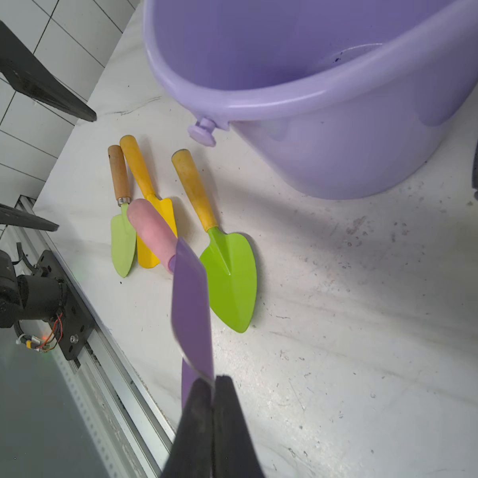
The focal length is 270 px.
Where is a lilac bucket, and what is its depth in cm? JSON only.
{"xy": [340, 83], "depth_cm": 9.7}
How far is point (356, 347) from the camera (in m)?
0.225
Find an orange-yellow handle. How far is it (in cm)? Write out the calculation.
Position in the image: (187, 170)
Endpoints: (178, 151), (211, 227)
Size in pixels = sqrt((211 - 178)**2 + (227 - 151)**2) = 83 px
Physical size ~ 10.3 cm
Depth = focal length * physical size / size in pixels = 270 * 10.3 / 83 = 33.5 cm
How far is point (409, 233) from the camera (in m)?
0.223
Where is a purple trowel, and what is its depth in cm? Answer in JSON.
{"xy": [192, 327], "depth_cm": 10.4}
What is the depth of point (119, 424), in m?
0.335
